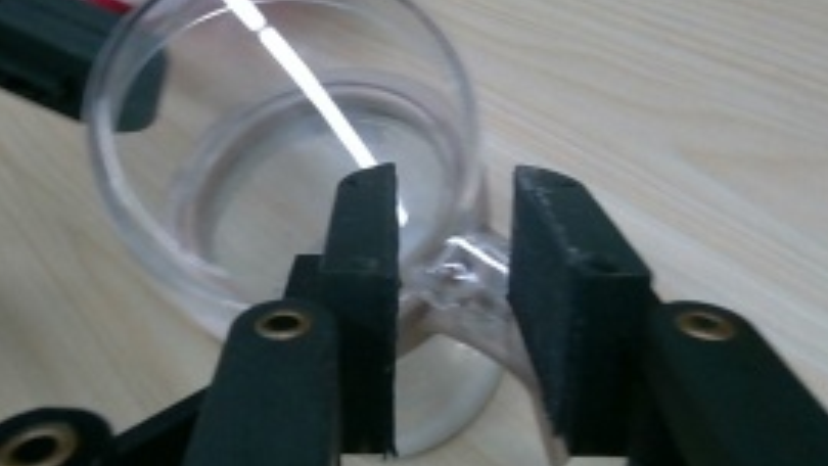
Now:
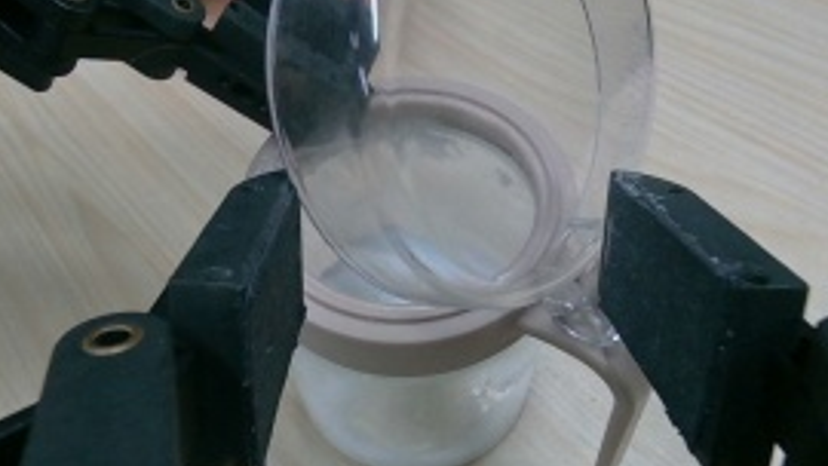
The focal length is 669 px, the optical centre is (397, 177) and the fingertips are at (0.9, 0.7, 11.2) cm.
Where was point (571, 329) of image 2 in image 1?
[464, 318]
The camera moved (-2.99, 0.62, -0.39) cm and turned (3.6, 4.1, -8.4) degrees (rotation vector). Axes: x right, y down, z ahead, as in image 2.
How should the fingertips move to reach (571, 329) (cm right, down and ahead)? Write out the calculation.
Same point in image 1: (464, 318)
Lens distortion: small
Corrected for the turn = (464, 318) rotated by (-3.6, -4.1, 8.4) degrees = (392, 367)
Disparity in x = 392 - 571 = -179 px
Pixels from centre = 392 - 397 = -5 px
Depth = (focal length * move right - pixels from centre * move ahead) / disparity = (669 * (-2.99) - (-5) * (-0.39)) / (-179) = (-2000.31 - 1.95) / (-179) = -2002.26 / (-179) = 11.2 cm
Right of the camera = (x - centre x) * depth / focal length = (571 - 397) * 11.2 / 669 = 2.9 cm
Down from the camera = (y - centre y) * depth / focal length = (329 - 177) * 11.2 / 669 = 2.5 cm
From the fingertips = (right, down, depth) - fingertips = (2.9, 2.5, 11.2) - (0.9, 0.7, 11.2) = (2.0, 1.8, 0.0) cm
Between the fingers? maybe
